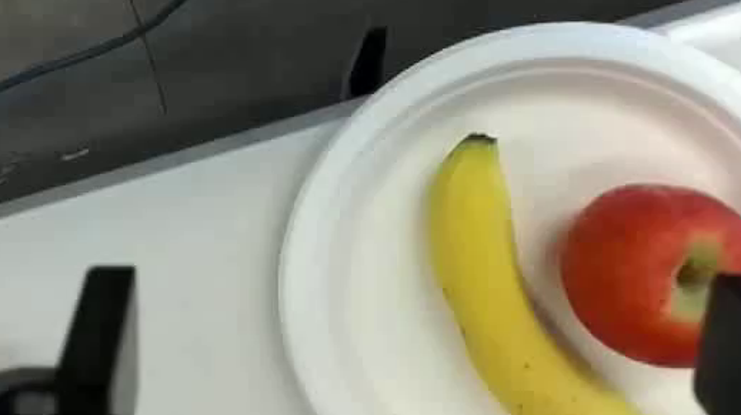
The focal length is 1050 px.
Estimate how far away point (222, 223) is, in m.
0.468
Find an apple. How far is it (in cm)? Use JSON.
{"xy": [650, 265], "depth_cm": 38.5}
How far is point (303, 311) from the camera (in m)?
0.458
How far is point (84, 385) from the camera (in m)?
0.128
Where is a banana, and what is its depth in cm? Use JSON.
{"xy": [514, 338], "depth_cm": 43.1}
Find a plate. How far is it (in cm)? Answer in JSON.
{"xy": [350, 408], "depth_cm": 46.8}
